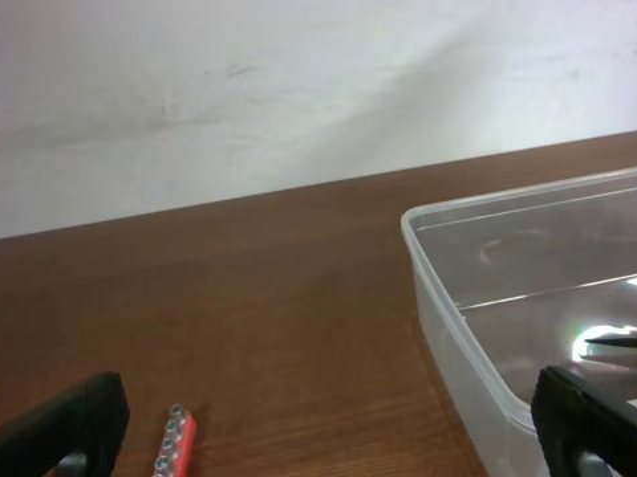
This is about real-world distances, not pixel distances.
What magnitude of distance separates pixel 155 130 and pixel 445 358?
1.593 feet

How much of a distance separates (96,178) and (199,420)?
1.413 feet

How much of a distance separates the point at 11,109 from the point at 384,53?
0.48 metres

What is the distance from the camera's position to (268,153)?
60.9cm

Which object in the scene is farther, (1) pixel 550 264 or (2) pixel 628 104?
(2) pixel 628 104

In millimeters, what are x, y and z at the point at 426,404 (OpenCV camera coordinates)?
(73, 112, 285)

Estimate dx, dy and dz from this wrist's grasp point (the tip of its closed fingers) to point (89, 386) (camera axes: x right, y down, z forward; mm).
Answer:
(-47, -5, -11)

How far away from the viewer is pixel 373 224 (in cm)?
50.6

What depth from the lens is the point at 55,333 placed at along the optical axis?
0.42 metres

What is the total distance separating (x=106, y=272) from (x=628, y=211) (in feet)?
1.71

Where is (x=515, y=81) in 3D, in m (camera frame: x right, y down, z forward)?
(0.275, -0.219, 0.589)

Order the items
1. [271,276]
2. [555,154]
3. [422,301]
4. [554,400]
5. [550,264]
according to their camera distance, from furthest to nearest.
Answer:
[555,154], [271,276], [550,264], [422,301], [554,400]

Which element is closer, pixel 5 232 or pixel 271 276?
pixel 271 276

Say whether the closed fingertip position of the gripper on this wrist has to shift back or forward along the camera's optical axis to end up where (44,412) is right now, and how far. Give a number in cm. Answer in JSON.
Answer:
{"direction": "back", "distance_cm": 2.2}

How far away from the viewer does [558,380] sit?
85 millimetres

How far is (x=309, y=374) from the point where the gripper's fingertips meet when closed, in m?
0.24

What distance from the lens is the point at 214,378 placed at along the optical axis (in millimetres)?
337

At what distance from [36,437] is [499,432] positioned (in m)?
0.19

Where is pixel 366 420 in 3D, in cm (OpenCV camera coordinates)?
(3.2, 12.0, 28.2)

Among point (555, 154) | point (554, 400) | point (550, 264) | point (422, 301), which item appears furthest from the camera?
point (555, 154)

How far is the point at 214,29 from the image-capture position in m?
0.53

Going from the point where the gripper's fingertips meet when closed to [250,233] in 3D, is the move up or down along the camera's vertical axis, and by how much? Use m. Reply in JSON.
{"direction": "up", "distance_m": 0.040}

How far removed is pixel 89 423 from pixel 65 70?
58.8 centimetres

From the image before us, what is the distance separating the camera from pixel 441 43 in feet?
1.83

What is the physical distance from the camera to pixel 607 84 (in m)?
0.60

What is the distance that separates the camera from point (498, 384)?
17.5 centimetres

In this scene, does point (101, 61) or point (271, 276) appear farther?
point (101, 61)
